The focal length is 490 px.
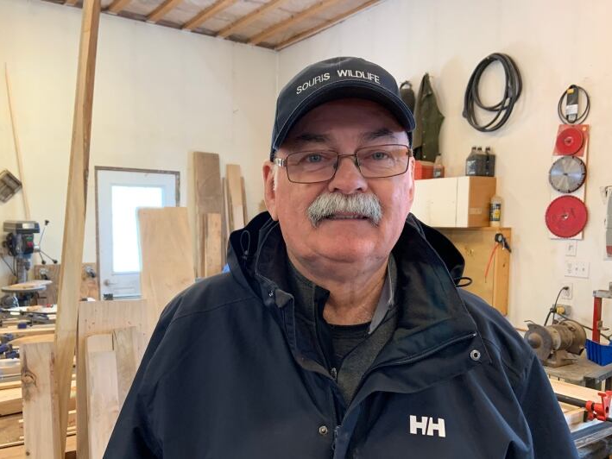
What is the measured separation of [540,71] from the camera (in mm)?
3466

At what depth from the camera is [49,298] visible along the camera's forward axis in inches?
167

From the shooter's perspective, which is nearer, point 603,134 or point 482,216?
point 603,134

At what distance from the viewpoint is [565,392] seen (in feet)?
6.69

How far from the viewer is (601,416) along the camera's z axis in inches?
73.9

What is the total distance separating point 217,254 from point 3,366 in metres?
3.21

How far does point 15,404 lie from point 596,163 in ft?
11.6

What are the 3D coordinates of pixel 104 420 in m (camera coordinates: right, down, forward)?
(-0.69, 0.65, 1.65)

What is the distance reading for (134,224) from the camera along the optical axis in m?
5.26

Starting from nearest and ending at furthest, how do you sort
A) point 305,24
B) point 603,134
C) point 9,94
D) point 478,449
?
point 478,449
point 603,134
point 9,94
point 305,24

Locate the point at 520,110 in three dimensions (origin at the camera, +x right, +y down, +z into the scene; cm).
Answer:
(160, -89, 360)

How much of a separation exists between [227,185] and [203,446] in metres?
5.01

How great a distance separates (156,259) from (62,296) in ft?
1.85

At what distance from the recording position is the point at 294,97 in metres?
1.02

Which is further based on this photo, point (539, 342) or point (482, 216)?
point (482, 216)

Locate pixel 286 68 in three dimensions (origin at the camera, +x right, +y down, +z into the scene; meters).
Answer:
(-0.25, -2.04, 6.14)

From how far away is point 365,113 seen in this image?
40.9 inches

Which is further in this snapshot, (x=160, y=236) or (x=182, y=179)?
(x=182, y=179)

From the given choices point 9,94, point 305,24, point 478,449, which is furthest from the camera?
point 305,24

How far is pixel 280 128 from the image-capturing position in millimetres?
1036

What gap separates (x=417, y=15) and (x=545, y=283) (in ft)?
8.61

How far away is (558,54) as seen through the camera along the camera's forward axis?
336 cm

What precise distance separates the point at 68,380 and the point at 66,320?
219mm
